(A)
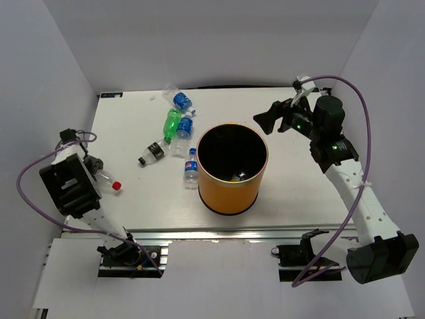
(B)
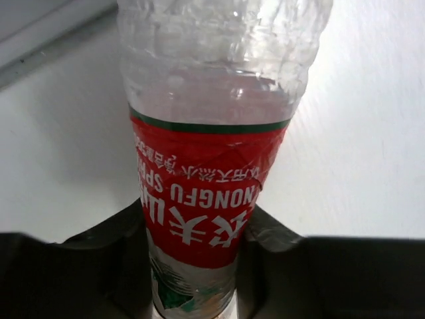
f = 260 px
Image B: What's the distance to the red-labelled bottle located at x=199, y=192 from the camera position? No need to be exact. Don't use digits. Three inches
